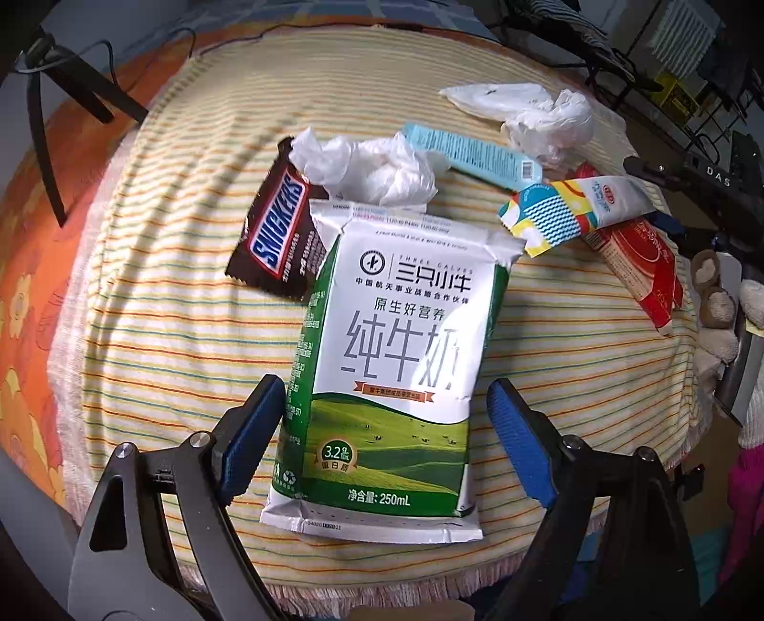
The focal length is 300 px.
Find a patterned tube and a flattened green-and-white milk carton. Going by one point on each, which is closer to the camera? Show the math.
Patterned tube: at (573, 210), depth ≈ 14.6 cm
Flattened green-and-white milk carton: at (397, 363), depth ≈ 10.4 cm
Depths: 10.4 < 14.6
Closer to the camera: flattened green-and-white milk carton
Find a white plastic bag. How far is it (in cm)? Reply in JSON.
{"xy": [535, 110], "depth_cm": 16.1}
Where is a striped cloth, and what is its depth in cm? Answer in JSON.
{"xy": [158, 335], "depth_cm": 11.8}
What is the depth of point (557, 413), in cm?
13.8
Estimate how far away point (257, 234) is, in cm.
12.6
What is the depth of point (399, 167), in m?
0.133
